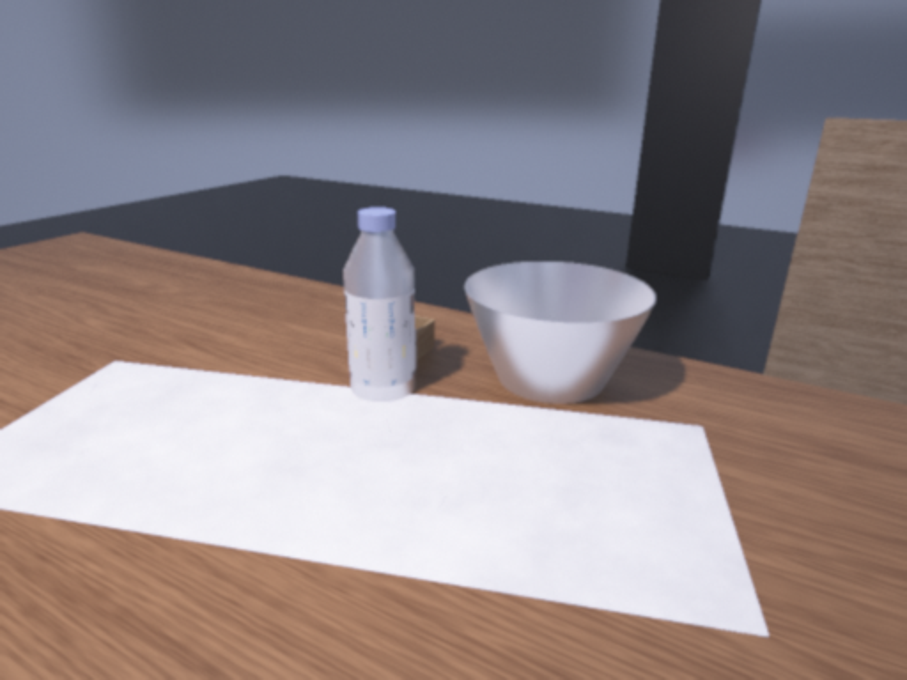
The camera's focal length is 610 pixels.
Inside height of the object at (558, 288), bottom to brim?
~8.9cm
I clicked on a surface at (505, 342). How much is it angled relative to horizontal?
~69 degrees
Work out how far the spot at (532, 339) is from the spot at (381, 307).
~12.7cm
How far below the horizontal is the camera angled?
~24 degrees
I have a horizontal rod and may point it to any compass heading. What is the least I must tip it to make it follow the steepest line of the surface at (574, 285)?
~71 degrees
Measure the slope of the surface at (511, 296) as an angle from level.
~70 degrees
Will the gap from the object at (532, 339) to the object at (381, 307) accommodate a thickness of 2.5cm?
yes
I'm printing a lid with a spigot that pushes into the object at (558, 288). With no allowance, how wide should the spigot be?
~16.7cm
